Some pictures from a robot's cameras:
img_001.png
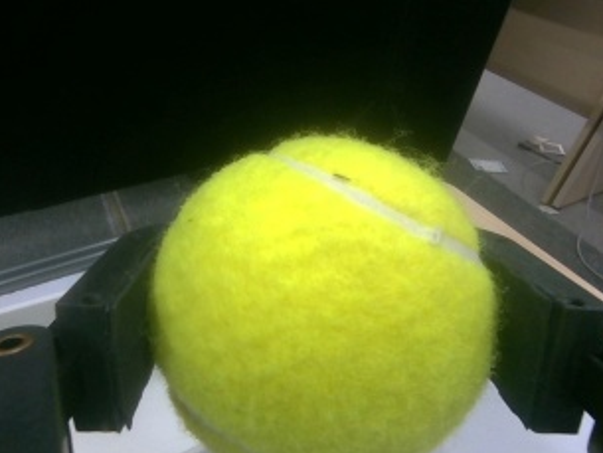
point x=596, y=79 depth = 1.4 m
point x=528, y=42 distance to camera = 1.5 m
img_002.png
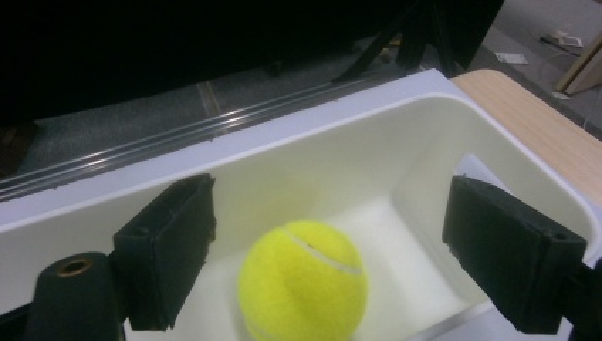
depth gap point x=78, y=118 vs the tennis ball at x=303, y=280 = 1.1 m
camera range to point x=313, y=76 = 1.4 m
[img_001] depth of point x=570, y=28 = 1.4 m
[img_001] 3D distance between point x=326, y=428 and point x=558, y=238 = 1.6 m
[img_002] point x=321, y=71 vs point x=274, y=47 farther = point x=321, y=71
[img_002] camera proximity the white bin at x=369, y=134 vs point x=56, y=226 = point x=56, y=226
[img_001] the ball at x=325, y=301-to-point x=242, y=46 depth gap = 1.0 m
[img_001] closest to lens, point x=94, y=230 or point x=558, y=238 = point x=94, y=230
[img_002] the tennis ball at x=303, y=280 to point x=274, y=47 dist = 1.2 m
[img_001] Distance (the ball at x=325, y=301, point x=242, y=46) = 1.2 m
